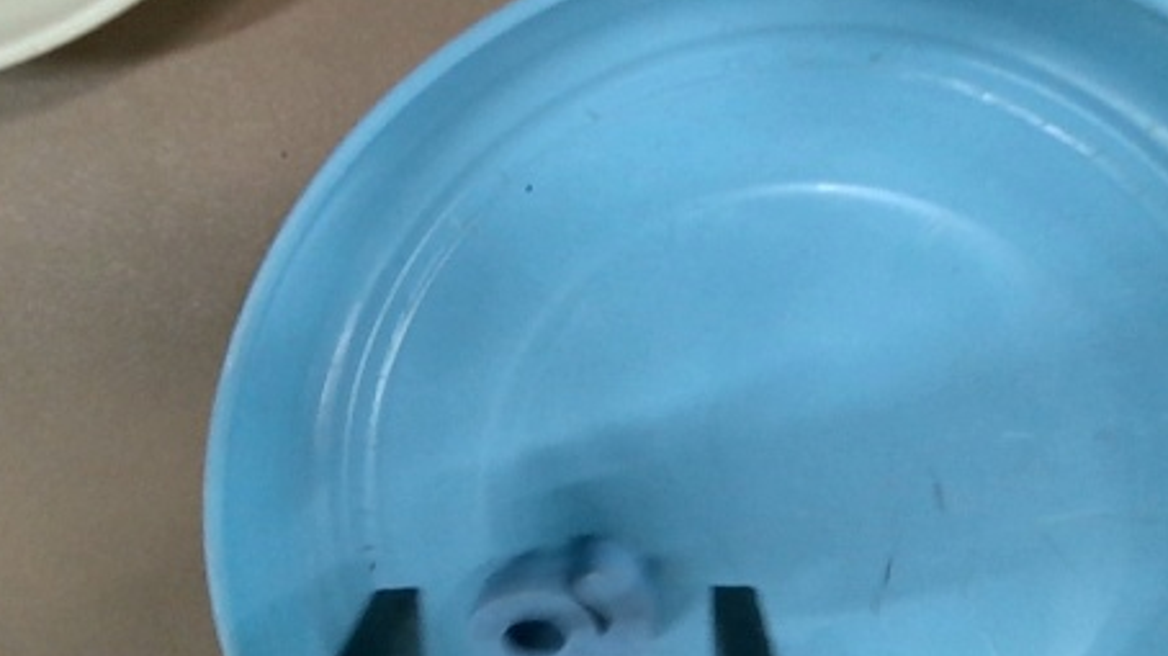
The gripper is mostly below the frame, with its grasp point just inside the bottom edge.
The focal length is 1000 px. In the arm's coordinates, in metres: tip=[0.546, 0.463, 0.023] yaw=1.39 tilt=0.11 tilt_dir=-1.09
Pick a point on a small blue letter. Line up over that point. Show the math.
Small blue letter: pixel (564, 605)
Spot straight below the gripper: (564, 627)
Error right in the picture ≈ -0.001 m
Error up in the picture ≈ 0.004 m
Picture right, in the arm's axes = (cos(yaw), sin(yaw)) = (cos(1.39), sin(1.39)) = (0.180, 0.984)
Picture up, in the arm's axes = (-sin(yaw), cos(yaw)) = (-0.984, 0.180)
Move = error right · picture right + error up · picture up = -0.001 · (0.180, 0.984) + 0.004 · (-0.984, 0.180) = (-0.004, 0.000) m
Target = tip + move = (0.546, 0.463) + (-0.004, 0.000) = (0.542, 0.463) m
Length of the move = √((-0.004)² + 0.000²) = 0.004 m
Lined up to begin with (within 0.02 m)? 0.004 < 0.02, so yes
